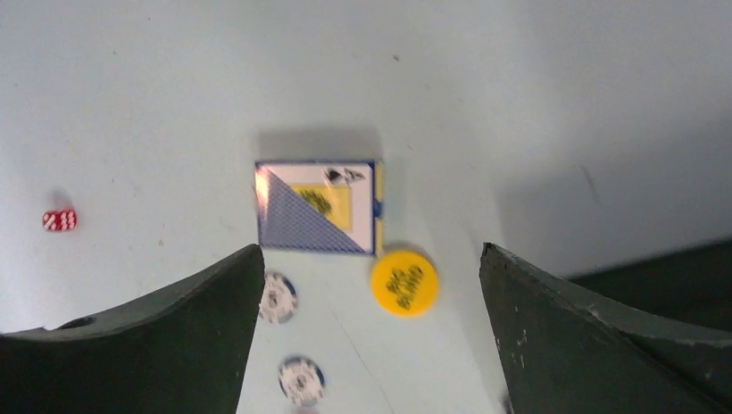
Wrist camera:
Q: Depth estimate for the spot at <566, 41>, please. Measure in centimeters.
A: Roughly 23.5cm
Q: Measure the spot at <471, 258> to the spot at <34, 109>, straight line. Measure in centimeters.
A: Roughly 39.8cm
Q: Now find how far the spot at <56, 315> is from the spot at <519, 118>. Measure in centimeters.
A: Roughly 45.5cm
